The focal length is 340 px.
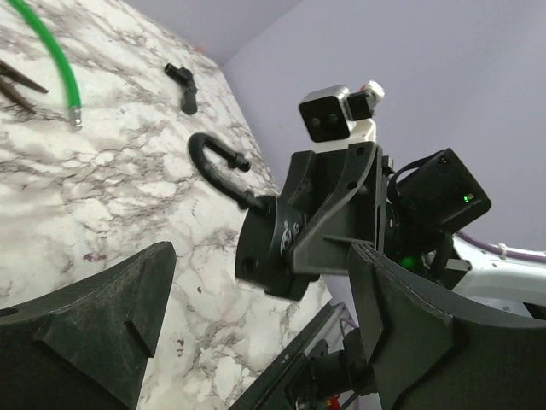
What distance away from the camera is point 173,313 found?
0.383 m

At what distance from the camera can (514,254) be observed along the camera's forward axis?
14.85 inches

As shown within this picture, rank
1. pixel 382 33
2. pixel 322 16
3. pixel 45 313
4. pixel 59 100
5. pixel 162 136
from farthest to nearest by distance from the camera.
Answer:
1. pixel 322 16
2. pixel 382 33
3. pixel 162 136
4. pixel 59 100
5. pixel 45 313

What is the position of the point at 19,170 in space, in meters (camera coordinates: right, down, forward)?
(-0.239, -0.036, 0.308)

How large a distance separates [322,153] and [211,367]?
0.283m

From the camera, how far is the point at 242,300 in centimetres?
50.8

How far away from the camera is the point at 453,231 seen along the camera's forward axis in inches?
12.34

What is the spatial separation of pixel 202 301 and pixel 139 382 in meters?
0.329

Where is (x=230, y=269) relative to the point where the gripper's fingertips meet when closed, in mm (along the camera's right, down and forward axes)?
(-63, 75, 371)

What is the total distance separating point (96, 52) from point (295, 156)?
397mm

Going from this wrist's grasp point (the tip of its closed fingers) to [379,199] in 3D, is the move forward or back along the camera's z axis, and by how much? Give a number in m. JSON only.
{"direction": "forward", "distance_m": 0.099}

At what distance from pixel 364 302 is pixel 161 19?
0.811 meters

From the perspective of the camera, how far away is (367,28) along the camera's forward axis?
31.70 inches

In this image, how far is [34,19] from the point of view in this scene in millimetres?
406

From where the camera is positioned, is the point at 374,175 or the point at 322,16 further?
the point at 322,16

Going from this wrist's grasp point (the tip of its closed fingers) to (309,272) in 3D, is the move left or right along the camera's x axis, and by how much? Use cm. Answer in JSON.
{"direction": "right", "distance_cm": 2.6}

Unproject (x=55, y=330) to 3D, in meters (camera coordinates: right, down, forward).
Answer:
(-0.046, 0.026, 0.070)

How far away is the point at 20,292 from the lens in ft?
0.858

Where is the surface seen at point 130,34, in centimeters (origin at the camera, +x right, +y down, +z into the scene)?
(-26.4, -31.8, 60.3)

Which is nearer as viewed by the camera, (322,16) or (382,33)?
(382,33)

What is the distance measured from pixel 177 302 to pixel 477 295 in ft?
1.126

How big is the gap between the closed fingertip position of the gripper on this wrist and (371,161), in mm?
132

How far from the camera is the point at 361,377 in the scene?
0.495 metres

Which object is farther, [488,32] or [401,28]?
[401,28]

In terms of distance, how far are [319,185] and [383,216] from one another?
5.7 centimetres

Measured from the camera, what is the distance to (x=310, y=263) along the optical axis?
197mm

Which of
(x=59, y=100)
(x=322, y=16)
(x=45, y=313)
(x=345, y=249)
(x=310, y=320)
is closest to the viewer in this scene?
(x=45, y=313)
